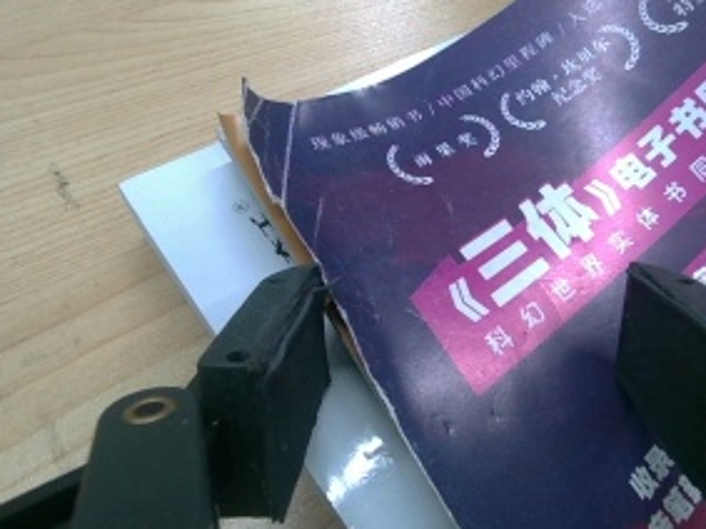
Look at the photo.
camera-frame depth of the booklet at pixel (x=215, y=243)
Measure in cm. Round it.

Approximately 12 centimeters

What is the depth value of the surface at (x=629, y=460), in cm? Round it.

Approximately 8 centimeters

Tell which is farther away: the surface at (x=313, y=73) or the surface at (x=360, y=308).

The surface at (x=313, y=73)

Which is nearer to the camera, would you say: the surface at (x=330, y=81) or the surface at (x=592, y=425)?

The surface at (x=592, y=425)

